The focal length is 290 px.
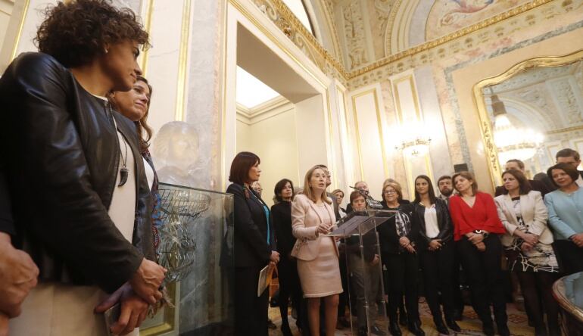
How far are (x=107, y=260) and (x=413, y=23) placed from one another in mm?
7040

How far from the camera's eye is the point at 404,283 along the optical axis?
2781 mm

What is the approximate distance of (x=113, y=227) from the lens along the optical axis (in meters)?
0.64

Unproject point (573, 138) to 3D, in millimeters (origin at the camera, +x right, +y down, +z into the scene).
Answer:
(4162, -441, 4223)

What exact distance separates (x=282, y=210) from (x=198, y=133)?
112cm

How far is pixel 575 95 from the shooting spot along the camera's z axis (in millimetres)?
4359

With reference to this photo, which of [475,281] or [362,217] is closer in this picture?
[362,217]

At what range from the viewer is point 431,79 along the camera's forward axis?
5.60 meters

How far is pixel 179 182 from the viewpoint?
6.70ft

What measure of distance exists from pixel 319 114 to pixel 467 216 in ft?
10.7

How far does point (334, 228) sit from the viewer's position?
232 cm

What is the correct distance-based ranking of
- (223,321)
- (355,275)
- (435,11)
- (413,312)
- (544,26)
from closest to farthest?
(223,321), (355,275), (413,312), (544,26), (435,11)

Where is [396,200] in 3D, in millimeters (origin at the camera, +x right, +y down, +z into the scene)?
(1172, 368, 3199)

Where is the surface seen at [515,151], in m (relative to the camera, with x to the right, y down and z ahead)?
(3.62, -0.26, 4.63)

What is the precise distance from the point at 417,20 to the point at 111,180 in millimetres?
6924

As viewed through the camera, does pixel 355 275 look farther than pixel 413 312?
No

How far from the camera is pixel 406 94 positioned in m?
5.76

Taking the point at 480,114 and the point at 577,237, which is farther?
the point at 480,114

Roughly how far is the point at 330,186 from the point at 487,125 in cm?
288

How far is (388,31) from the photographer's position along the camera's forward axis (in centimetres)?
629

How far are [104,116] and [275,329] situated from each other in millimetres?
2945

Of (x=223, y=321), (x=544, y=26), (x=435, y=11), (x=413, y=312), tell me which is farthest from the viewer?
(x=435, y=11)

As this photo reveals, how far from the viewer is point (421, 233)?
295cm
